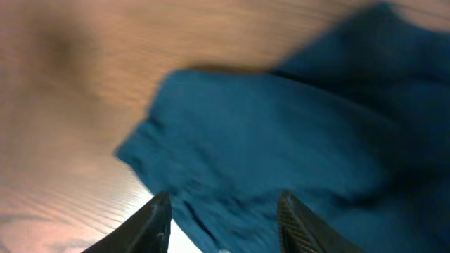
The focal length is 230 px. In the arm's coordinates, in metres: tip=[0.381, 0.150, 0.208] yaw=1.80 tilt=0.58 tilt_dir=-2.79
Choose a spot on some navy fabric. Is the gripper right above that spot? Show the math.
Navy fabric: pixel (324, 128)
Going straight down, the gripper lands at: (235, 174)
Error right in the image ≈ 0.113 m
Error up in the image ≈ 0.059 m
Image right, in the arm's axes = (cos(yaw), sin(yaw)) = (cos(1.80), sin(1.80)) = (-0.227, 0.974)
Image up, in the arm's axes = (-sin(yaw), cos(yaw)) = (-0.974, -0.227)
Move = error right · image right + error up · image up = 0.113 · (-0.227, 0.974) + 0.059 · (-0.974, -0.227) = (-0.083, 0.097) m
Target = tip + move = (0.381, 0.150) + (-0.083, 0.097) = (0.298, 0.247) m
Distance to move = √((-0.083)² + 0.097²) = 0.128 m
Lined up (within 0.02 m)? 0.128 ≥ 0.02, so no
